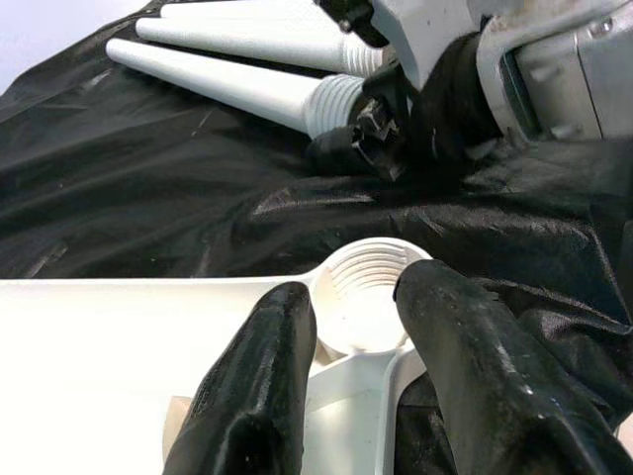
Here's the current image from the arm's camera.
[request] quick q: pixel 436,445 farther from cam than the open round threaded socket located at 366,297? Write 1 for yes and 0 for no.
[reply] 0
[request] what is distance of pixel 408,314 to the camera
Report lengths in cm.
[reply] ~9.8 cm
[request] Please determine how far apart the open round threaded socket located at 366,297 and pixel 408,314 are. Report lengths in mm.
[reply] ~91 mm
